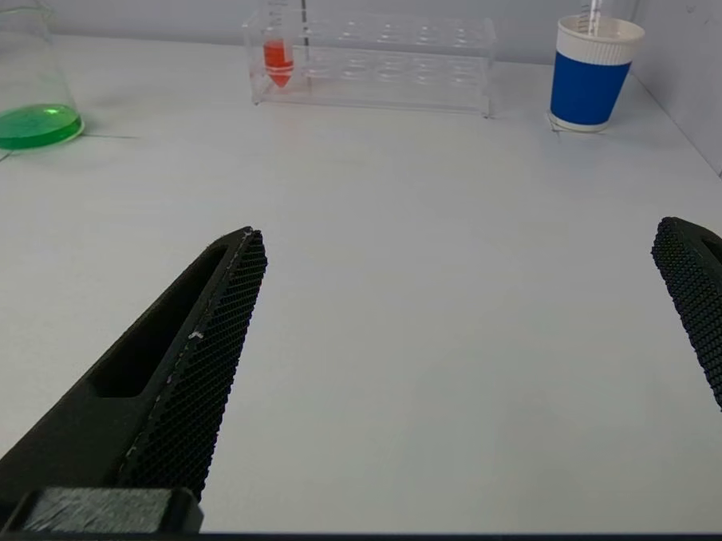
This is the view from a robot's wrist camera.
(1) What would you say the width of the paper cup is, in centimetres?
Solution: 6.3
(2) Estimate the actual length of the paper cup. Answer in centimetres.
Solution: 10.3
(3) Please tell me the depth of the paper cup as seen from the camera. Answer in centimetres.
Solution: 45.0
